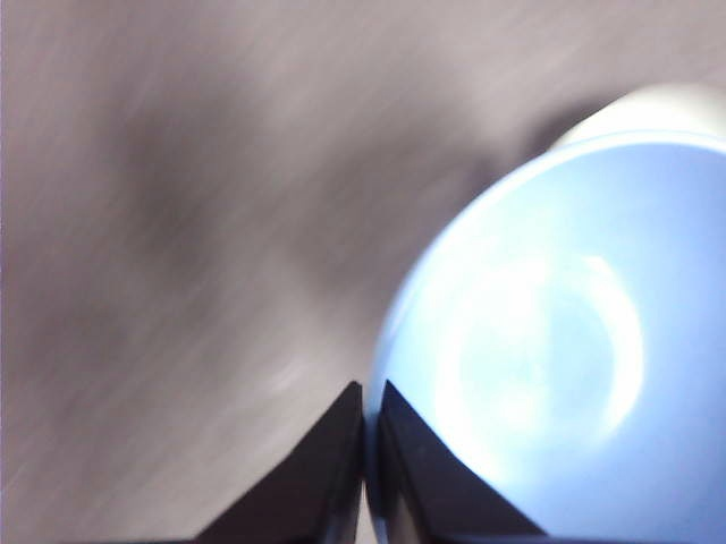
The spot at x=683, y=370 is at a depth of 0.163 m.
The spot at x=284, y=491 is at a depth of 0.077 m.
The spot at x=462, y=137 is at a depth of 0.302 m.
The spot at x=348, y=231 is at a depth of 0.275 m.
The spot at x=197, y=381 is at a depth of 0.245 m.
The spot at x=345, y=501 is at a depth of 0.090 m.
